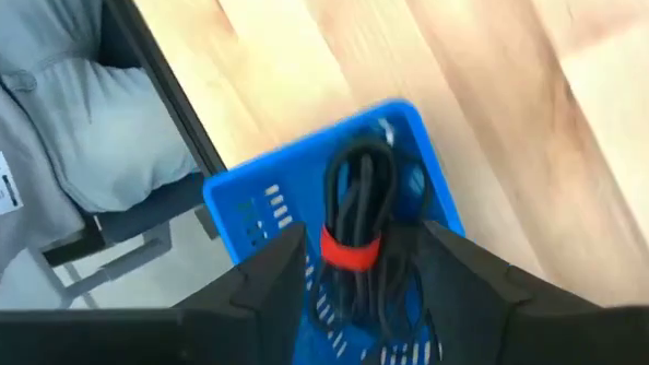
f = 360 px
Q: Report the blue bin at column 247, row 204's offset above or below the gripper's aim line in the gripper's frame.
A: Down: 28 millimetres
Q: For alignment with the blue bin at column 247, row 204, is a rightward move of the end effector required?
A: No
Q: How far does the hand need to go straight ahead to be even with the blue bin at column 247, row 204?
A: Approx. 80 millimetres
